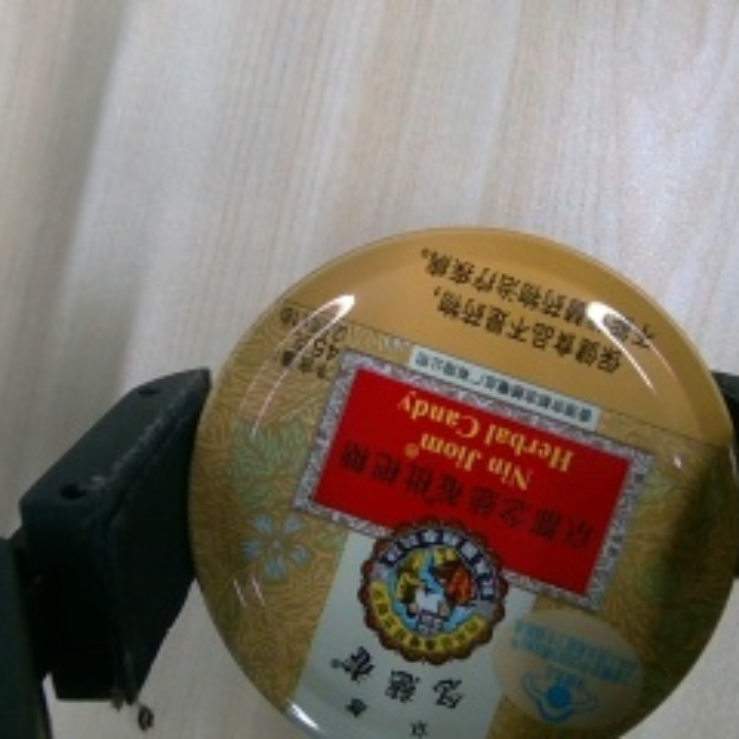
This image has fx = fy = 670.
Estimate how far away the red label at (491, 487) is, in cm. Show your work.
Actual size: about 3.4 cm
Edge pixels: (336, 434), (607, 528)
Size in pixels = sqrt((607 - 336)^2 + (528 - 434)^2) = 287 px
Distance from the camera = focal length * actual size / size in pixels = 670 * 3.4 / 287 = 7.9 cm
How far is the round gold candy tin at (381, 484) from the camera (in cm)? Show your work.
Actual size: about 6.6 cm
Edge pixels: (192, 484), (734, 484)
Size in pixels = 734 - 192 = 542 px
Distance from the camera = focal length * actual size / size in pixels = 670 * 6.6 / 542 = 8.2 cm
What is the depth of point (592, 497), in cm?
8.0
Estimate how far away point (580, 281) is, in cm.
8.0
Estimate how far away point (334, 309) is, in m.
0.080
